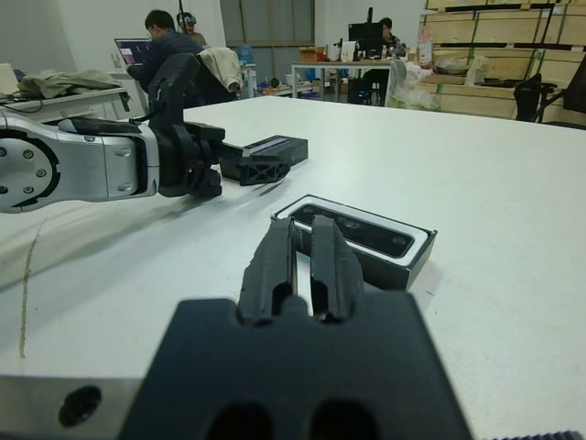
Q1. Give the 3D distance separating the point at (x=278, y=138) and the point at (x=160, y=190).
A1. 7.0 in

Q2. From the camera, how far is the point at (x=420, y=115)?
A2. 23.4 in

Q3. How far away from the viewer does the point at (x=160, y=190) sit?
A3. 9.7 in

